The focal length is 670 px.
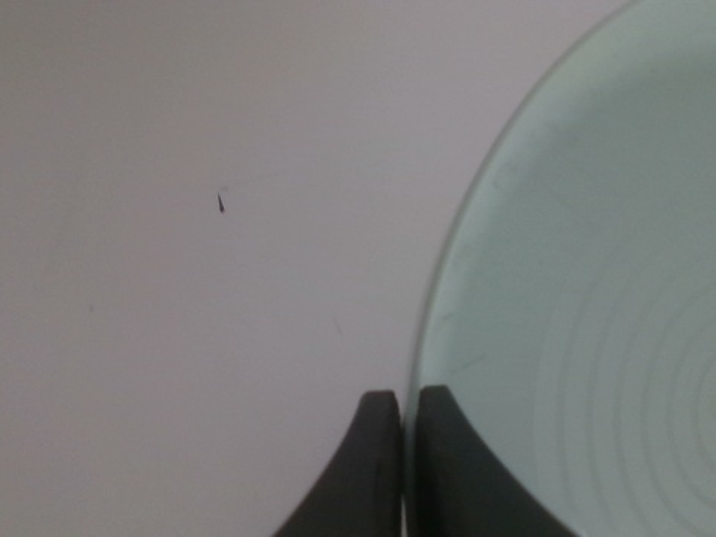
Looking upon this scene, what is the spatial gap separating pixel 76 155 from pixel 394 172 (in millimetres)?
143

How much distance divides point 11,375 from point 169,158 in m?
0.112

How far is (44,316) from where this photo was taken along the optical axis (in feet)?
0.954

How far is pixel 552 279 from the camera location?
133 millimetres

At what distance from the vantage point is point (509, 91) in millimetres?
342

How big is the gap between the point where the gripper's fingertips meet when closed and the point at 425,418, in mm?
19

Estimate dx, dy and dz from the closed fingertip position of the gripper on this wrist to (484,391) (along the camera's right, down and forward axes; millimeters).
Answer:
(14, -7, 11)

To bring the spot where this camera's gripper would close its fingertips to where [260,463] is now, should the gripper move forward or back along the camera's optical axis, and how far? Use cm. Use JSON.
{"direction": "forward", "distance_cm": 17.5}

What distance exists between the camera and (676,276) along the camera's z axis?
137 millimetres

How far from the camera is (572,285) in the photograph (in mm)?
133

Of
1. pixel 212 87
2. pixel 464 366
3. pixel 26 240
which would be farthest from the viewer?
pixel 212 87

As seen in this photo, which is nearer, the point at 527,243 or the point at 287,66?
the point at 527,243

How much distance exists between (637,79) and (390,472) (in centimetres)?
9.5

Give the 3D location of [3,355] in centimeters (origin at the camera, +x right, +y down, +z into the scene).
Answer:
(-14.5, 3.6, 28.7)

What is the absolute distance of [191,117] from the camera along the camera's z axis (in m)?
0.318

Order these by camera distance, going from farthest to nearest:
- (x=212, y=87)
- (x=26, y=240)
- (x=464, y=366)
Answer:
1. (x=212, y=87)
2. (x=26, y=240)
3. (x=464, y=366)

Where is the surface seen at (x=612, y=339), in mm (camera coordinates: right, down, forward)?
(51, 14, 135)

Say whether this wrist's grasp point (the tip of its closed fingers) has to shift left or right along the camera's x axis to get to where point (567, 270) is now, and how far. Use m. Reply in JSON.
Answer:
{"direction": "right", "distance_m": 0.032}

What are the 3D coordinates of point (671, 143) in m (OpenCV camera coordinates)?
(0.065, -0.026, 0.137)

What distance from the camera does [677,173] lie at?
137 mm

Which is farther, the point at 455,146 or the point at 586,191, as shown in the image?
the point at 455,146

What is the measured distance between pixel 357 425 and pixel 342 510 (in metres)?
0.021

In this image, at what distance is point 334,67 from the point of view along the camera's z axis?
333mm

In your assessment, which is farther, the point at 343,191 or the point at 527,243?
the point at 343,191

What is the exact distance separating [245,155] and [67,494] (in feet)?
0.534

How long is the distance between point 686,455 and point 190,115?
0.840 ft

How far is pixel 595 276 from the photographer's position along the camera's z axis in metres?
0.134
